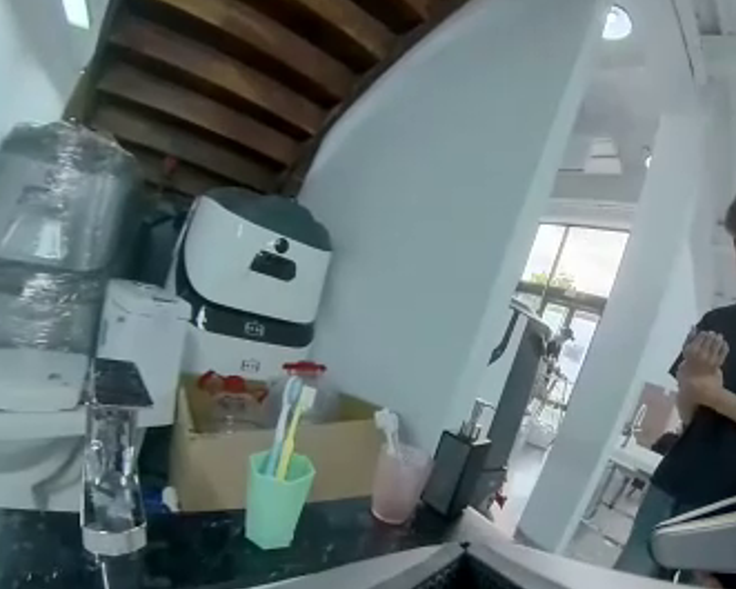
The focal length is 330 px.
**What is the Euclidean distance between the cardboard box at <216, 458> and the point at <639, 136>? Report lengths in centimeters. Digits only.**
517

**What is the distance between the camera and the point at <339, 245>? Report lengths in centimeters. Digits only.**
164

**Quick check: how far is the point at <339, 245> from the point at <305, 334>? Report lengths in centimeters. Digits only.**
49

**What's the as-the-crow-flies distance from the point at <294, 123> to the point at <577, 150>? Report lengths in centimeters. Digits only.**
466

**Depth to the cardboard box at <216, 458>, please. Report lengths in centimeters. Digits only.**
57

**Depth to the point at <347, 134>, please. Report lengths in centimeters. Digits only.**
206

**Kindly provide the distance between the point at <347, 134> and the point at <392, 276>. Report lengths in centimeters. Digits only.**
126

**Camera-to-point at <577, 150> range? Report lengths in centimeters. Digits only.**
458

